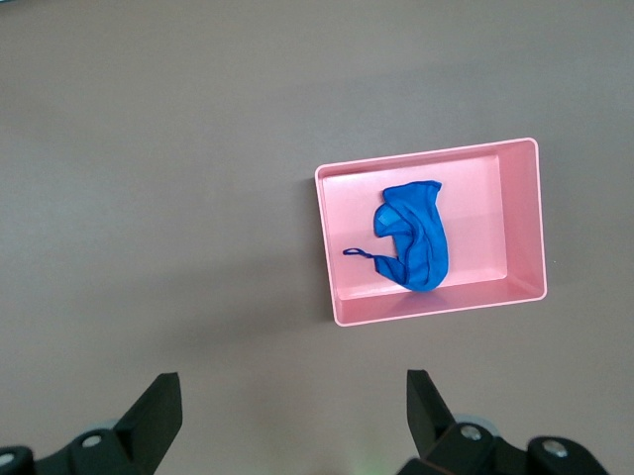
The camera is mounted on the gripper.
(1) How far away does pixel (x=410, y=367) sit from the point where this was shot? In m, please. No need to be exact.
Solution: I'd say 0.69 m.
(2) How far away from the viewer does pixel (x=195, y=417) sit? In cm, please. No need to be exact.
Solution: It's roughly 70 cm from the lens.
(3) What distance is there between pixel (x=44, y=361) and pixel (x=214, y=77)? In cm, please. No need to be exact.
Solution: 59 cm
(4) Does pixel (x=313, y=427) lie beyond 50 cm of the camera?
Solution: yes
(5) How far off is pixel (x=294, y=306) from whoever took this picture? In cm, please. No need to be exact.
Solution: That's 67 cm.
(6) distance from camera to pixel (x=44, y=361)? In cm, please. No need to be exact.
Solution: Somewhere near 69 cm.
